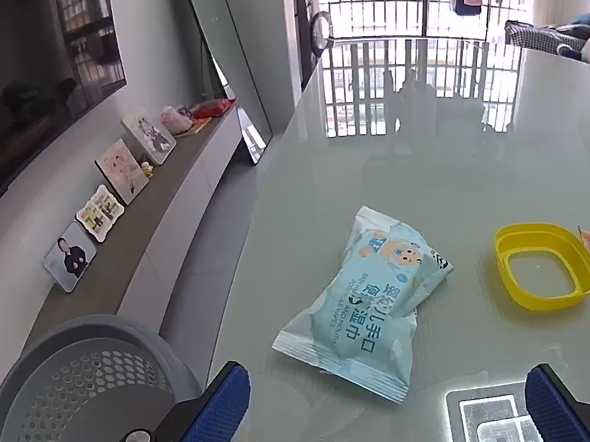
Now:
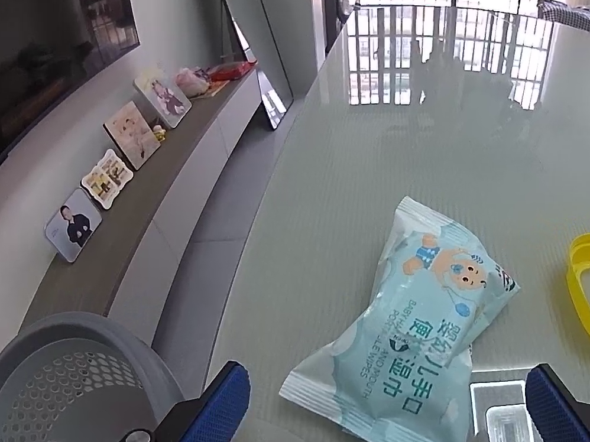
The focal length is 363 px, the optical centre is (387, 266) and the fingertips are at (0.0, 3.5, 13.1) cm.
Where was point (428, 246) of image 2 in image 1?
[377, 237]
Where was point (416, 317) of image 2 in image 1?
[368, 283]
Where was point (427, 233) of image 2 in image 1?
[378, 229]
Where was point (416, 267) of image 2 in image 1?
[368, 252]
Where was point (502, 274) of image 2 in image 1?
[436, 256]
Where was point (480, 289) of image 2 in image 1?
[416, 265]
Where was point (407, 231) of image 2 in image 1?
[363, 229]
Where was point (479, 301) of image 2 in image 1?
[416, 274]
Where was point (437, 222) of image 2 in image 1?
[387, 223]
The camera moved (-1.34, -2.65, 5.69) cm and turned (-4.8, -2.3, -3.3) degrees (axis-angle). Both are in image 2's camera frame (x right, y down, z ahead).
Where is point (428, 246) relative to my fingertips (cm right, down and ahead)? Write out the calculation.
Match in image 1: (377, 237)
Lens distortion: small
Without the rotation = (377, 237) rotated by (4.8, 2.3, 3.3) degrees = (394, 206)
Shift in y = 206 - 246 = -40 px
Pixels from centre = 206 - 266 = -60 px
Depth = (focal length * move down - pixels from centre * move ahead) / shift = (363 * (-2.65) - (-60) * 5.69) / (-40) = (-961.95 - (-341.4)) / (-40) = -620.55 / (-40) = 15.5 cm
Right of the camera = (x - centre x) * depth / focal length = (428 - 387) * 15.5 / 363 = 1.8 cm
Down from the camera = (y - centre y) * depth / focal length = (246 - 266) * 15.5 / 363 = -0.9 cm
Offset = (right, down, depth) - fingertips = (1.8, -0.9, 15.5) - (0.0, 3.5, 13.1) = (1.8, -4.4, 2.4) cm
Between the fingers? no
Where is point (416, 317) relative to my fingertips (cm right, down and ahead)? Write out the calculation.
Match in image 1: (368, 283)
Lens distortion: small
Without the rotation = (368, 283) rotated by (4.8, 2.3, 3.3) degrees = (383, 252)
Shift in y = 252 - 317 = -65 px
Pixels from centre = 252 - 266 = -14 px
Depth = (focal length * move down - pixels from centre * move ahead) / shift = (363 * (-2.65) - (-14) * 5.69) / (-65) = (-961.95 - (-79.66)) / (-65) = -882.29 / (-65) = 13.6 cm
Right of the camera = (x - centre x) * depth / focal length = (416 - 387) * 13.6 / 363 = 1.1 cm
Down from the camera = (y - centre y) * depth / focal length = (317 - 266) * 13.6 / 363 = 1.9 cm
Offset = (right, down, depth) - fingertips = (1.1, 1.9, 13.6) - (0.0, 3.5, 13.1) = (1.1, -1.6, 0.5) cm
Between the fingers? maybe
